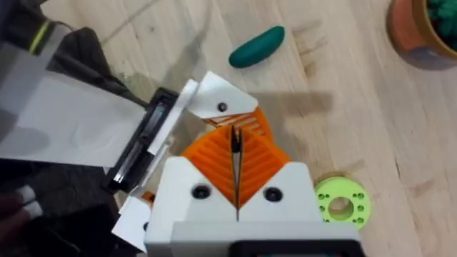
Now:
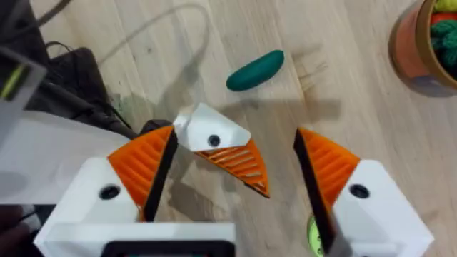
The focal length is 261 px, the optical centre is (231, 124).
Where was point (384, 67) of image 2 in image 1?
[382, 41]
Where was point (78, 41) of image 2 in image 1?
[81, 21]
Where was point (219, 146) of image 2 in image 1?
[227, 112]
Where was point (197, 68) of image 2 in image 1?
[199, 45]
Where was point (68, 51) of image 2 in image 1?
[71, 31]
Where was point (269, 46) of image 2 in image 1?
[270, 22]
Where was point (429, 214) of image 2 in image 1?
[425, 184]
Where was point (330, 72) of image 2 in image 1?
[329, 47]
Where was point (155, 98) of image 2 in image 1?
[158, 76]
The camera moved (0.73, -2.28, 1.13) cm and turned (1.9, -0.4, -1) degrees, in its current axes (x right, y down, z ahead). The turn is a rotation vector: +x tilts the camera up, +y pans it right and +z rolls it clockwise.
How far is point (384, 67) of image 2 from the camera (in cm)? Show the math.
In image 1: (382, 41)
Lens distortion: small
Without the rotation = (382, 41) rotated by (-1.9, 0.4, 1) degrees = (384, 53)
Shift in y = 53 - 67 = -14 px
Pixels from centre = 53 - 124 = -71 px
Depth = (focal length * move down - pixels from centre * move ahead) / shift = (261 * (-2.28) - (-71) * 1.13) / (-14) = (-595.08 - (-80.23)) / (-14) = -514.85 / (-14) = 36.8 cm
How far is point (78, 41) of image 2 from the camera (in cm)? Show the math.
In image 1: (81, 21)
Lens distortion: small
Without the rotation = (81, 21) rotated by (-1.9, 0.4, 1) degrees = (87, 29)
Shift in y = 29 - 41 = -12 px
Pixels from centre = 29 - 124 = -95 px
Depth = (focal length * move down - pixels from centre * move ahead) / shift = (261 * (-2.28) - (-95) * 1.13) / (-12) = (-595.08 - (-107.35)) / (-12) = -487.73 / (-12) = 40.6 cm
